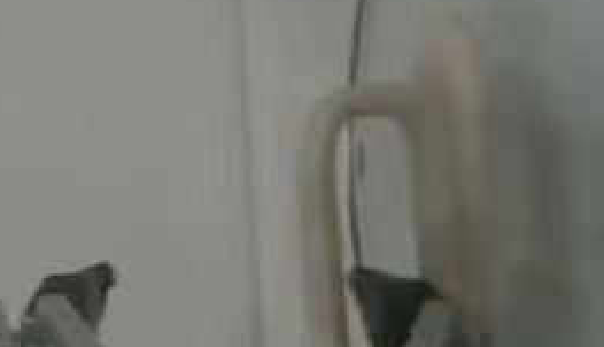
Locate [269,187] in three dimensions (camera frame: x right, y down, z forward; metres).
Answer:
(-0.023, 0.008, 0.515)

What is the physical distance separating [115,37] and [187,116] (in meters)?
0.079

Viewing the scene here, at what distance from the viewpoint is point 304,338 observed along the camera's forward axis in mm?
477

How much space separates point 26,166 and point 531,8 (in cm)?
41.4

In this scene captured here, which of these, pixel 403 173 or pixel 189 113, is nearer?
pixel 403 173

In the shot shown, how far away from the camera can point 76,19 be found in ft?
1.755

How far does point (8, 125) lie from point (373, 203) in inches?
12.11

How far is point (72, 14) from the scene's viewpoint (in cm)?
53.4

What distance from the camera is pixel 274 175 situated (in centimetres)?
50.7

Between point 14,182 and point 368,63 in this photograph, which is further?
point 14,182

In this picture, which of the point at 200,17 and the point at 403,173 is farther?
the point at 200,17

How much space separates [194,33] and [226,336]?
0.755 feet

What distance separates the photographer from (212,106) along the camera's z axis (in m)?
0.567

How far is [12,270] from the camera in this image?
540mm

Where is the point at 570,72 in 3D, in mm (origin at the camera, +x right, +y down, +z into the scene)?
(71, -28, 211)

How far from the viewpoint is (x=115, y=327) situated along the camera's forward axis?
563 mm

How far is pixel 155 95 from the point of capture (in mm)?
555

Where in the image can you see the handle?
(426, 189)
